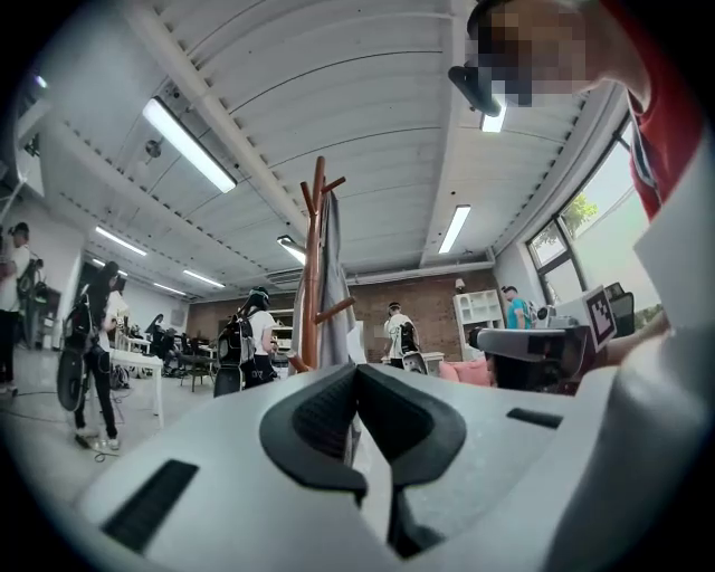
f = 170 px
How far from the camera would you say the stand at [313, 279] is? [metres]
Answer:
I'd say 0.381 metres.
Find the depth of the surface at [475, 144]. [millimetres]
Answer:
Maybe 1317 millimetres.
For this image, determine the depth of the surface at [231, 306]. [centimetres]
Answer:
About 440.4 centimetres.
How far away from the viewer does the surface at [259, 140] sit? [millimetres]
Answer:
1226 millimetres, roughly.
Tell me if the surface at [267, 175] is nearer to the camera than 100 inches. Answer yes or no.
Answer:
Yes
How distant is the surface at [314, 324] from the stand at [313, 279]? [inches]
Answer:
Looks like 4.0 inches.
